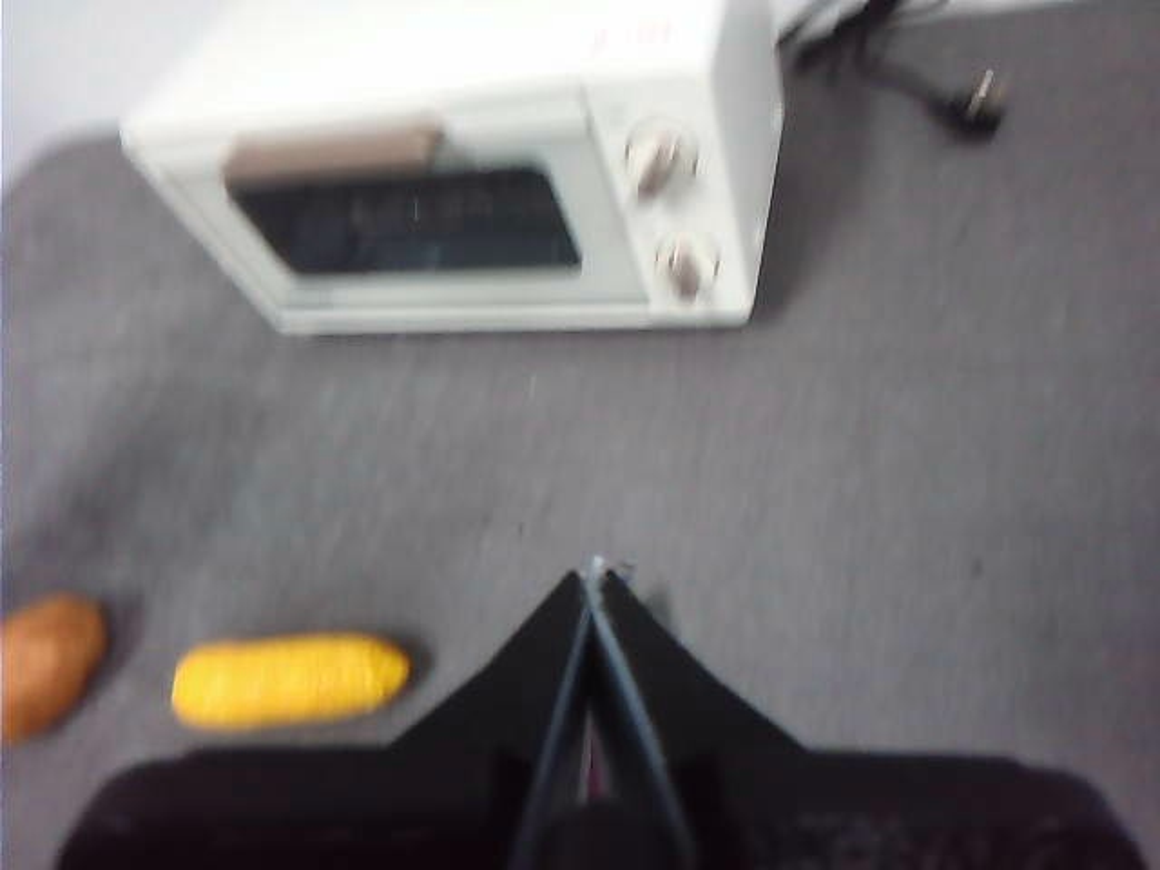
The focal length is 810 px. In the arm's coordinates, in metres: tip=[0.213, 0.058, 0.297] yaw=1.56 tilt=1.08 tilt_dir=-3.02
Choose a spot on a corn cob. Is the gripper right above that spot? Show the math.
Corn cob: at (287, 680)
Going straight down, the gripper lands: below the picture
Gap right in the picture ≈ -0.219 m
Gap up in the picture ≈ 0.108 m
Picture right, in the arm's axes = (cos(yaw), sin(yaw)) = (cos(1.56), sin(1.56)) = (0.011, 1.000)
Picture up, in the arm's axes = (-sin(yaw), cos(yaw)) = (-1.000, 0.011)
Move = gap right × picture right + gap up × picture up = -0.219 × (0.011, 1.000) + 0.108 × (-1.000, 0.011) = (-0.110, -0.218) m
Goal = tip + move = (0.213, 0.058) + (-0.110, -0.218) = (0.103, -0.160) m
Length of the move = √((-0.110)² + (-0.218)²) = 0.244 m
Lined up (within 0.02 m)? 0.244 ≥ 0.02, so no
